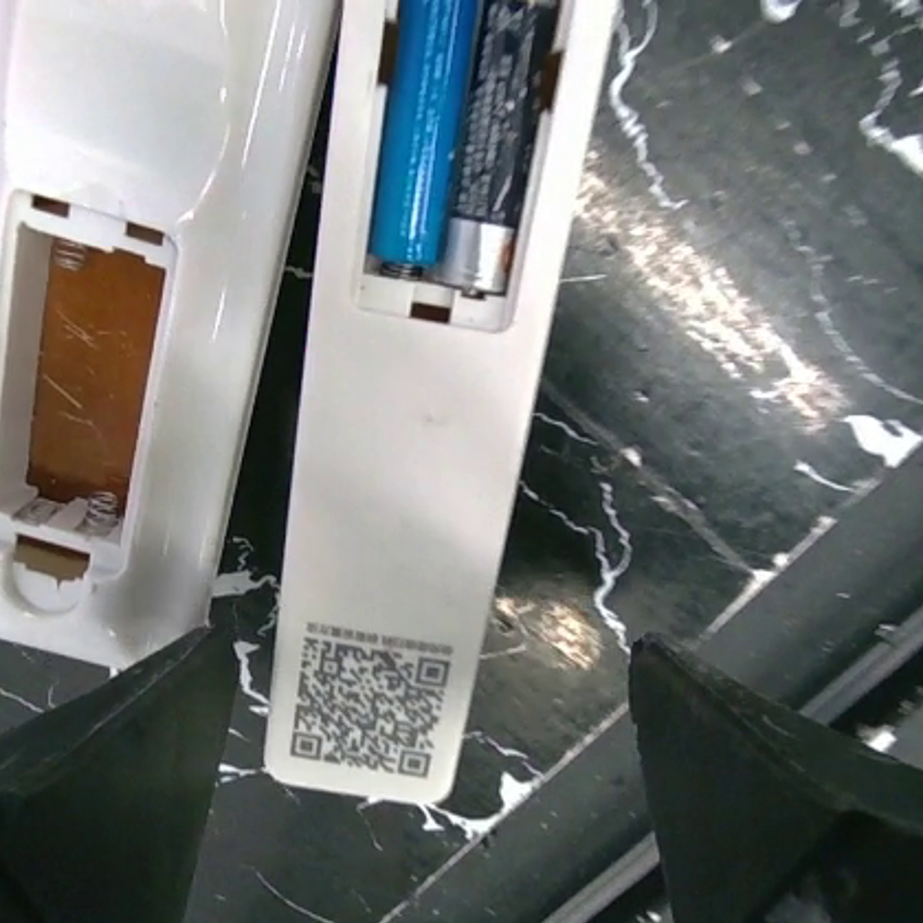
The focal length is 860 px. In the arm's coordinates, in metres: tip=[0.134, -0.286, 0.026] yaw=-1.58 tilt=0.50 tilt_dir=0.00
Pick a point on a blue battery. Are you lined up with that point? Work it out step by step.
Blue battery: at (427, 86)
Spot straight below the gripper: (427, 646)
Error right in the image ≈ -0.001 m
Error up in the image ≈ 0.087 m
Image right, in the arm's axes = (cos(yaw), sin(yaw)) = (cos(-1.58), sin(-1.58)) = (-0.009, -1.000)
Image up, in the arm's axes = (-sin(yaw), cos(yaw)) = (1.000, -0.009)
Move = error right * image right + error up * image up = -0.001 * (-0.009, -1.000) + 0.087 * (1.000, -0.009) = (0.087, 0.000) m
Target = tip + move = (0.134, -0.286) + (0.087, 0.000) = (0.221, -0.286) m
Distance to move = sqrt(0.087^2 + 0.000^2) = 0.087 m
Lined up (within 0.02 m)? 0.087 >= 0.02, so no
